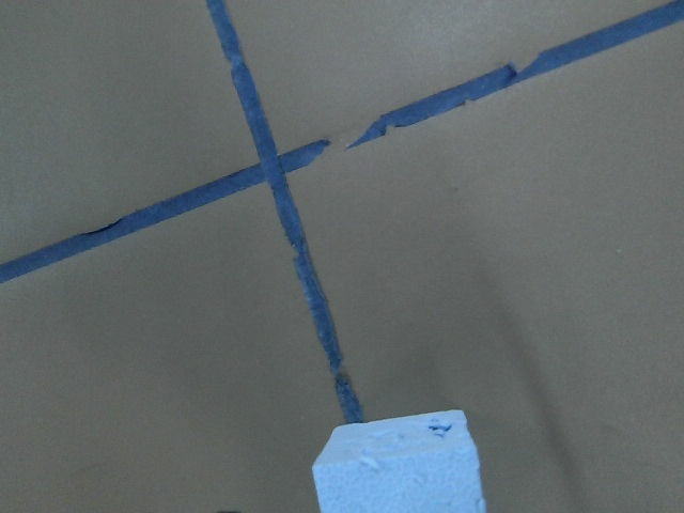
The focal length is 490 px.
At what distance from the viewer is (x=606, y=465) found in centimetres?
21.7

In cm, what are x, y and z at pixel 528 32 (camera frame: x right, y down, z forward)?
(8.8, -10.6, 23.4)

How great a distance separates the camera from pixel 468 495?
16.5 cm

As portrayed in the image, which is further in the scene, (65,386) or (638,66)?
(65,386)

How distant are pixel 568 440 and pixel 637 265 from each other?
84mm

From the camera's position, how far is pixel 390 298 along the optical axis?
9.34 inches

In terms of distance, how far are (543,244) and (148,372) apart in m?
0.206

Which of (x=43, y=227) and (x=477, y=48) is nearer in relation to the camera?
(x=477, y=48)

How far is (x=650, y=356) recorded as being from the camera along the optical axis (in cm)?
21.7

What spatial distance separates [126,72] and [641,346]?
0.957ft

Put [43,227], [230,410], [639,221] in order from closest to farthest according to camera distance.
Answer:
1. [639,221]
2. [230,410]
3. [43,227]

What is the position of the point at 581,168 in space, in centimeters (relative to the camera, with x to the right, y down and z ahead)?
(10.9, -4.0, 22.7)

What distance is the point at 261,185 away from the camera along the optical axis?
252mm

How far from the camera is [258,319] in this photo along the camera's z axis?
24.7 cm

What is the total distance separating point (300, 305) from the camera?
24.4 cm

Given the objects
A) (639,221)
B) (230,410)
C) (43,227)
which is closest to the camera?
(639,221)

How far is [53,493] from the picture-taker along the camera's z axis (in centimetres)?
25.9

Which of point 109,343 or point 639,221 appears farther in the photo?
point 109,343

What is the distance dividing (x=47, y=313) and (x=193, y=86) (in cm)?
14.6

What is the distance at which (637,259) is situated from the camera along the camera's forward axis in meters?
0.220

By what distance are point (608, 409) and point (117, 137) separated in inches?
10.97

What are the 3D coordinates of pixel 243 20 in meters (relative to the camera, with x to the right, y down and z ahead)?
(-0.053, -0.123, 0.259)

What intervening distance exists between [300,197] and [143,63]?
0.117 m
